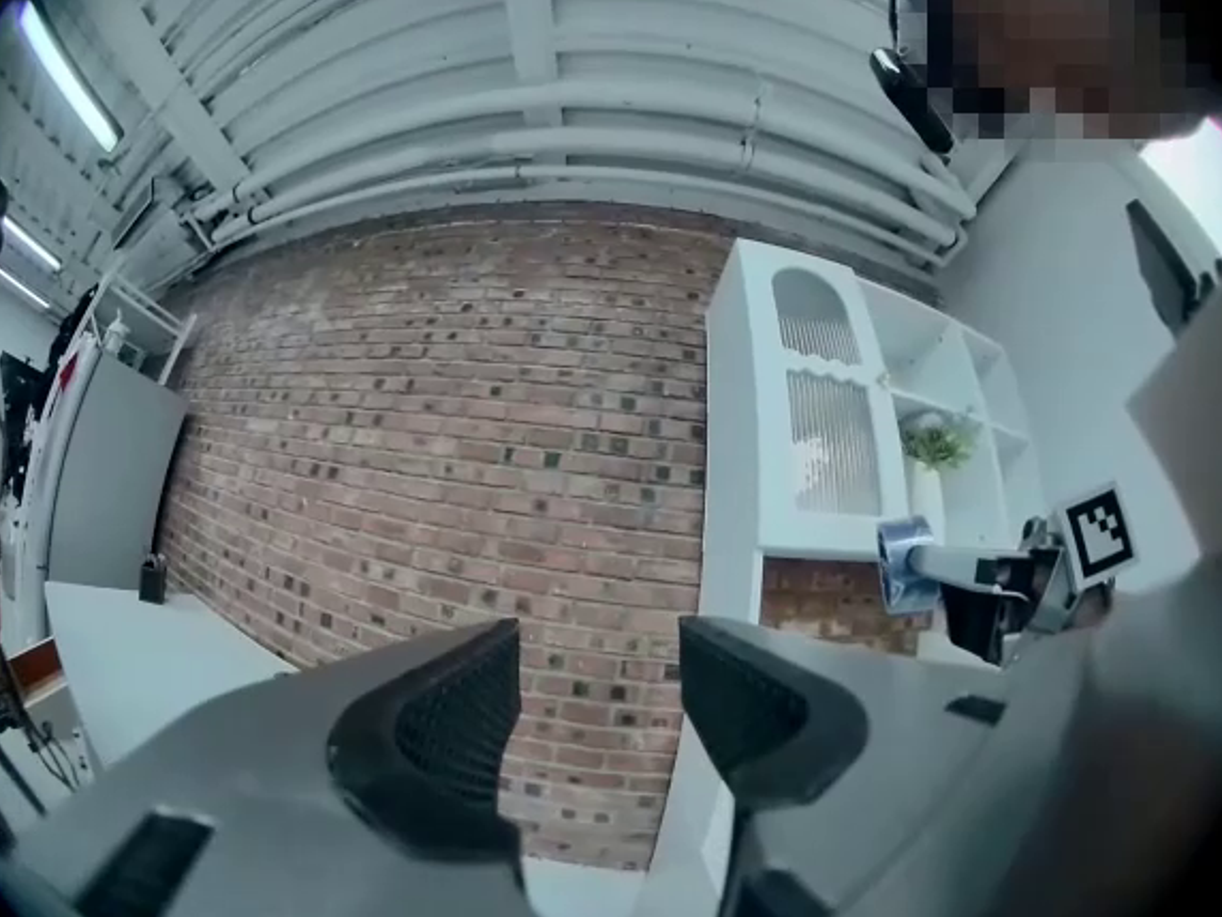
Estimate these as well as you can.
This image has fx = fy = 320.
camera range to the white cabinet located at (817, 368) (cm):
51.6
